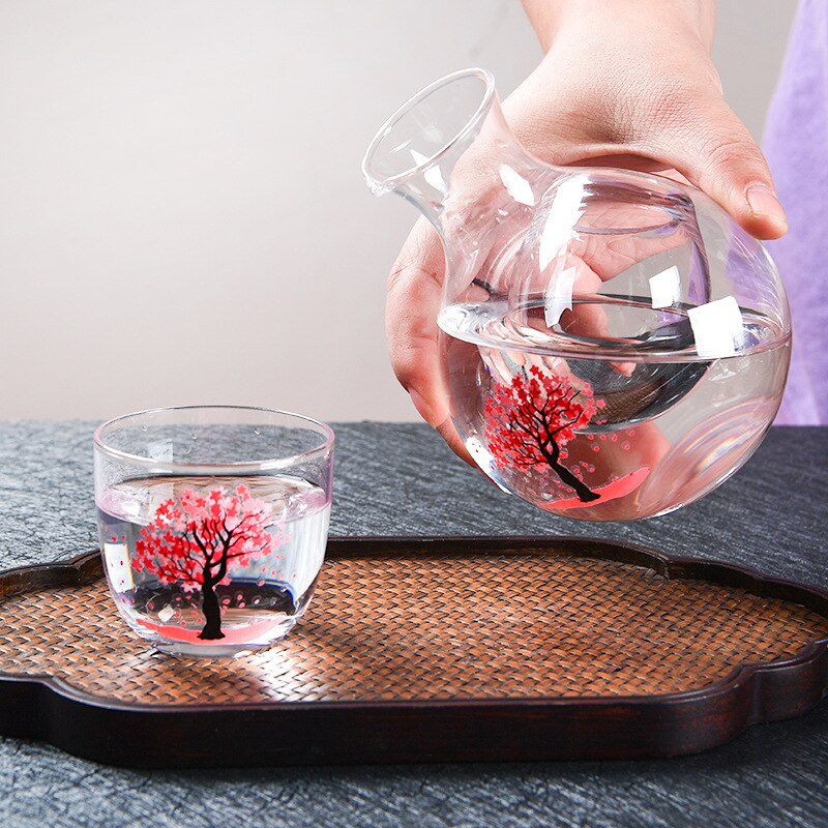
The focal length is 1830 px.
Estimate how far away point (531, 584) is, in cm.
59.3
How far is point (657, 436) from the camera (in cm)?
52.4
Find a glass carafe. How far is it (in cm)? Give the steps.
Position in the image: (587, 315)
Endpoints: (407, 104), (727, 476)
Apparent span = √((727 - 407)² + (476 - 104)²) = 491 px
Actual span ≈ 14.4 cm
Depth = focal length · actual span / apparent span = 1830 · 14.4 / 491 = 53.7 cm
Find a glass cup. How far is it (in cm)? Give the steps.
Position in the image: (212, 522)
Endpoints: (198, 654), (225, 406)
Apparent span = √((225 - 198)² + (654 - 406)²) = 249 px
Actual span ≈ 7.1 cm
Depth = focal length · actual span / apparent span = 1830 · 7.1 / 249 = 52.2 cm
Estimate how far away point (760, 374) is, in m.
0.528
